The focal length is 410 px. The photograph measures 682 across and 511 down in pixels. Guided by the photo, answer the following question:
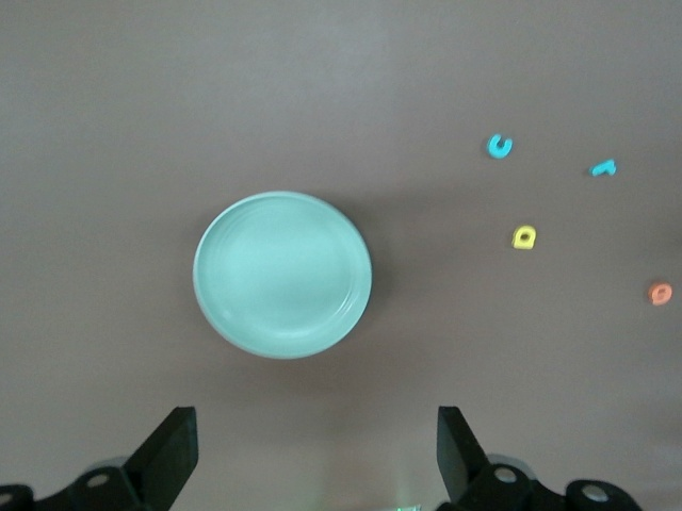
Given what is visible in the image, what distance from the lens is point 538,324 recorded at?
1.716 ft

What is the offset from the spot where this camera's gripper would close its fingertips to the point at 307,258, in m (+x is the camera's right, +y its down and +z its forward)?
(-0.032, -0.065, 0.314)

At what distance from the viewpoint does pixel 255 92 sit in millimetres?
426

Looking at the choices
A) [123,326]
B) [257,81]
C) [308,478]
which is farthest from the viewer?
[308,478]

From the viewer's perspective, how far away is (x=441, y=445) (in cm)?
14.0

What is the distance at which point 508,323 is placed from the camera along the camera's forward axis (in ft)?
1.71

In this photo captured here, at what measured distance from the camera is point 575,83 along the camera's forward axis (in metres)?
0.43

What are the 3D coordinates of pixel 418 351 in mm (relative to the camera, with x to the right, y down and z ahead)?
(95, 118, 529)

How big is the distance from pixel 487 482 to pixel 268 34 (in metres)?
0.43

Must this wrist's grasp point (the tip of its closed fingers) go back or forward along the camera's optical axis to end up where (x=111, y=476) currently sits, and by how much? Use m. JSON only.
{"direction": "back", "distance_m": 0.059}

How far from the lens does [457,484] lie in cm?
12.3

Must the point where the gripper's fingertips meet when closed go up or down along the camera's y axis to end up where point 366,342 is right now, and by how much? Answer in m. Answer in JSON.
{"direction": "down", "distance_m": 0.041}

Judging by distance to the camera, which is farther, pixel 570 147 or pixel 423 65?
pixel 570 147

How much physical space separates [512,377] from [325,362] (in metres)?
0.25

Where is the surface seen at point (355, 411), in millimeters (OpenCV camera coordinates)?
(15, 203, 553)

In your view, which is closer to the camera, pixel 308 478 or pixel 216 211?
pixel 216 211

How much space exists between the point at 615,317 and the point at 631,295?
0.111 feet

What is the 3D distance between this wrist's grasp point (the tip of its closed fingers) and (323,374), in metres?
0.38

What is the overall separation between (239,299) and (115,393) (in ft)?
0.71

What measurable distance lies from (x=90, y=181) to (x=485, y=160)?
1.426 ft

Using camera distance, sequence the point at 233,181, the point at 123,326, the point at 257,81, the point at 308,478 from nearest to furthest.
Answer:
the point at 257,81, the point at 233,181, the point at 123,326, the point at 308,478

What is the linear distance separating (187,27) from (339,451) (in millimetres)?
546

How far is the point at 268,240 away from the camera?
47.0 centimetres

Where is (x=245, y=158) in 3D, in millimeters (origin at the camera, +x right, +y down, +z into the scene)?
(-107, -111, 447)

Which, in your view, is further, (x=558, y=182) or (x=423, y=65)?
(x=558, y=182)

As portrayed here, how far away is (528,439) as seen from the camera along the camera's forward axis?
579 mm

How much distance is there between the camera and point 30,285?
48.1 cm
